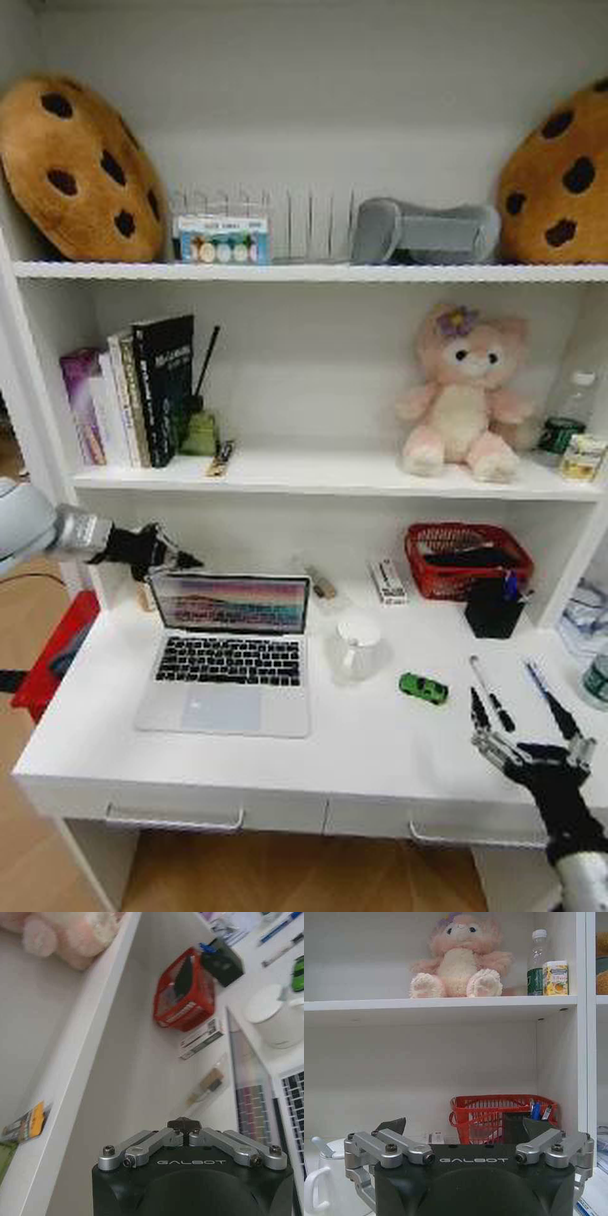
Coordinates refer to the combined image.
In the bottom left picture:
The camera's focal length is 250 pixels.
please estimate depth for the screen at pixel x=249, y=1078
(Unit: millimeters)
roughly 501 millimeters
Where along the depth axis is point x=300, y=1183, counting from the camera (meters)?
roughly 0.334 meters
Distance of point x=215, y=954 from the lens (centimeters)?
roughly 66.1 centimeters
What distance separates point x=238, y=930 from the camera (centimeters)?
roughly 81.7 centimeters
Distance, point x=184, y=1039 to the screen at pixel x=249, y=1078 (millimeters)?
roughly 316 millimeters
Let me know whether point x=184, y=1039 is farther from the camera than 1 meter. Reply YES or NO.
NO
